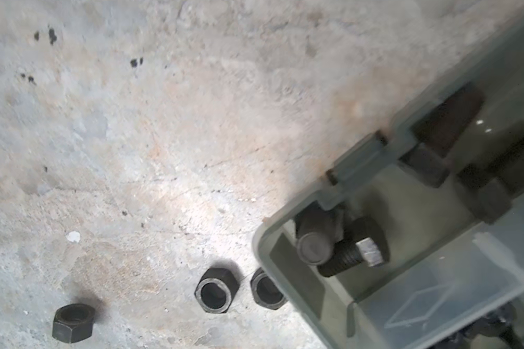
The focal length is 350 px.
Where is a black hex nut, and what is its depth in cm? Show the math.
Location: (216, 289)
Edge pixels: (206, 312), (225, 269)
Size in the image = √((225 − 206)² + (312 − 269)²) = 47 px
Physical size ≈ 2.5 cm
Depth = focal length × physical size / size in the image = 350 × 2.5 / 47 = 18.6 cm
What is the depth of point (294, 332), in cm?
20.4
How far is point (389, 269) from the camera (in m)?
0.185
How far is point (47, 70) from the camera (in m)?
0.188
